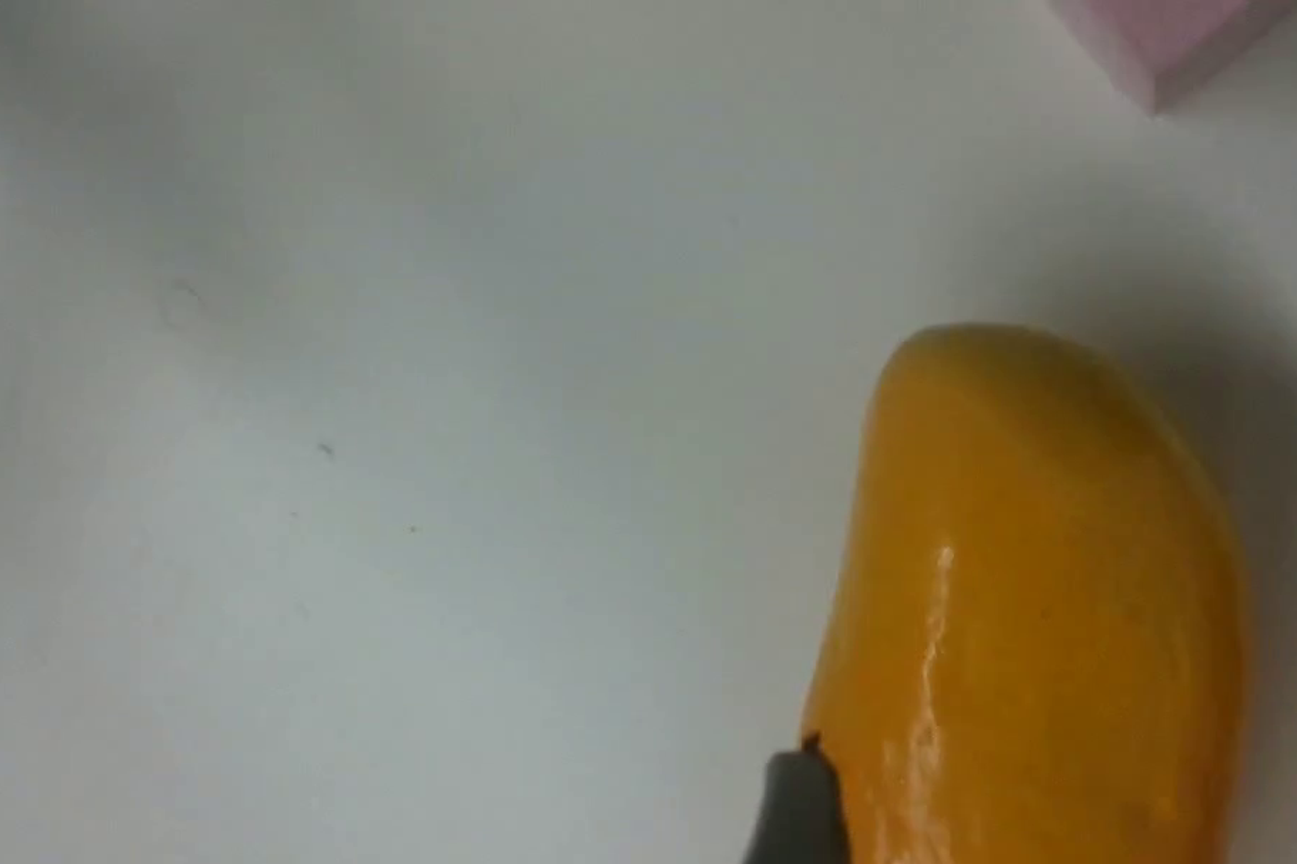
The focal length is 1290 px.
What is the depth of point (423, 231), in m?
0.28
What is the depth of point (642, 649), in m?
0.27
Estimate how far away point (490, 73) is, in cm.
27.1
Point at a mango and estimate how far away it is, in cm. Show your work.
Position in the image: (1032, 668)
Edge pixels: (819, 660), (1244, 711)
Size in the image = sqrt((1244 - 819)**2 + (711 - 660)**2) = 428 px
Actual size ~ 5.8 cm
Distance = focal length * actual size / size in the image = 1290 * 5.8 / 428 = 17.5 cm
